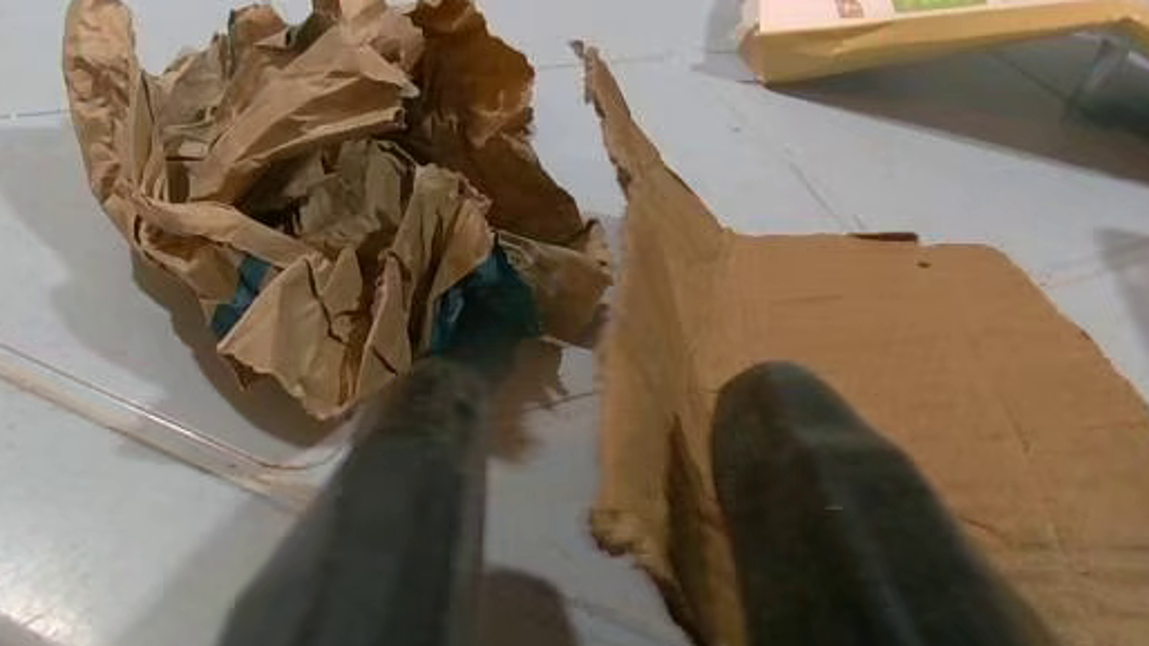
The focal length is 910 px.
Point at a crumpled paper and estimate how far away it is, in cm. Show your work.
Location: (309, 177)
Opposite edges: (114, 226), (532, 104)
Size in pixels = √((532 - 114)² + (226 - 104)²) = 435 px
Physical size ≈ 6.8 cm
Depth = focal length · physical size / size in pixels = 910 · 6.8 / 435 = 14.2 cm
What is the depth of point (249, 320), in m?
0.109
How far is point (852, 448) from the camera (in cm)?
8.2
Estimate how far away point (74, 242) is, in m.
0.153
